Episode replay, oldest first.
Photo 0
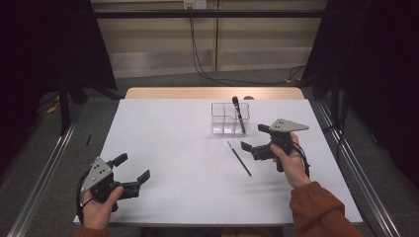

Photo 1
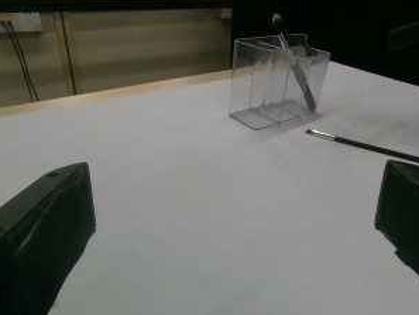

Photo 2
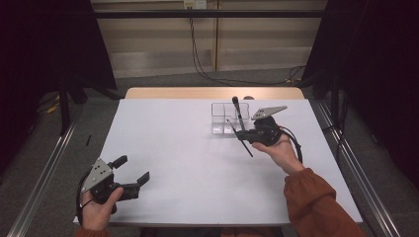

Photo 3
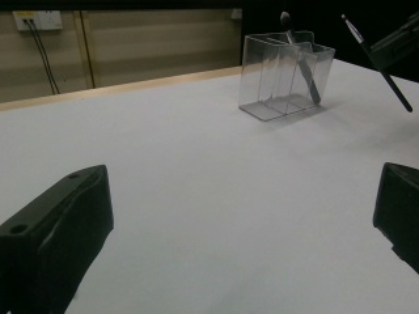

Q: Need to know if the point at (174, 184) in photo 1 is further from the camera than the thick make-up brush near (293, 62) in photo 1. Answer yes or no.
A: No.
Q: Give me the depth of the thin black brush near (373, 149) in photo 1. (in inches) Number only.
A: 14.2
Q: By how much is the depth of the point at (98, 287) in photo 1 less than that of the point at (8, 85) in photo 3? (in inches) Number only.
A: 41.4
